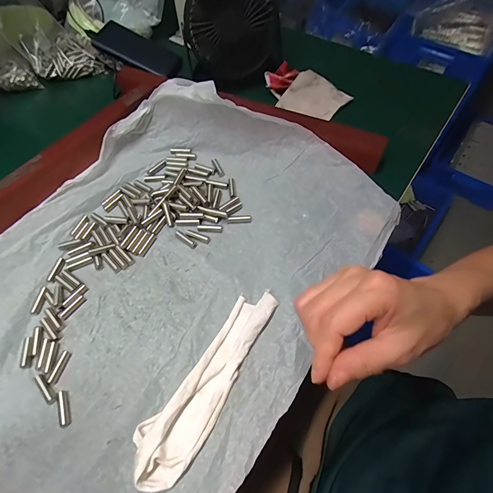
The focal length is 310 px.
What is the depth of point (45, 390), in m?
0.278
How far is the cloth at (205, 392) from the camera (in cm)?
26.9
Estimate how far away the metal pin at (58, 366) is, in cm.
29.0
